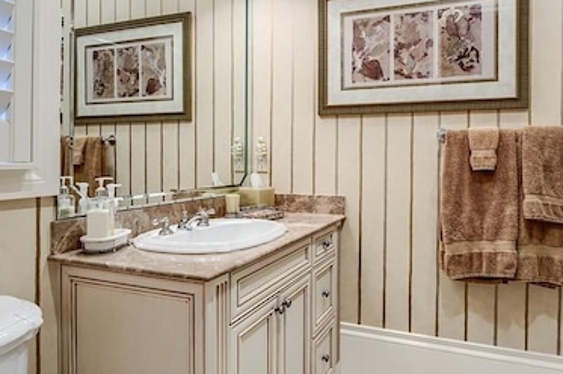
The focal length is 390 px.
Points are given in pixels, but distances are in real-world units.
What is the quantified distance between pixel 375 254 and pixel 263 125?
35.5 inches

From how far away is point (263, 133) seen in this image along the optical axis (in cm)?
214

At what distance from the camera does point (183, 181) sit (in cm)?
181

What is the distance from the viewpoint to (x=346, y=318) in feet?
6.53

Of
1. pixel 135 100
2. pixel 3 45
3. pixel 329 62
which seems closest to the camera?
pixel 3 45

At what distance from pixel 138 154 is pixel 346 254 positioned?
42.0 inches

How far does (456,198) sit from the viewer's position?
1614 millimetres

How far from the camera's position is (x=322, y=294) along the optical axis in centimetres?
175

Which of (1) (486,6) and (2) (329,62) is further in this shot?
(2) (329,62)

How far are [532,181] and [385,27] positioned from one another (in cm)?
96

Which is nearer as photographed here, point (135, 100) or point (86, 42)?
point (86, 42)

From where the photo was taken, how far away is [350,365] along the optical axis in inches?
77.4

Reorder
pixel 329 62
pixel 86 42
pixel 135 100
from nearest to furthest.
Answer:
pixel 86 42
pixel 135 100
pixel 329 62

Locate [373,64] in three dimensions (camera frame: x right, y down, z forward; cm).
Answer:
(45, -60, 181)

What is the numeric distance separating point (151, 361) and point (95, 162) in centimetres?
69

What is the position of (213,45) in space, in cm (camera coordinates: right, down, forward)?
(-32, -70, 191)

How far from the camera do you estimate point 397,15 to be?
1731 mm

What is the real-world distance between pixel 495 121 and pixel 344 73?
29.3 inches

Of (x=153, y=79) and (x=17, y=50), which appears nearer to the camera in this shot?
(x=17, y=50)

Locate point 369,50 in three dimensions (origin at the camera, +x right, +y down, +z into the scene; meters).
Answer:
(0.43, -0.67, 1.81)

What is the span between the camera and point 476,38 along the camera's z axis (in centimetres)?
158

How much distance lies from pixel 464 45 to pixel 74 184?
1618mm

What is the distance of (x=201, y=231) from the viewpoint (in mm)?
1608
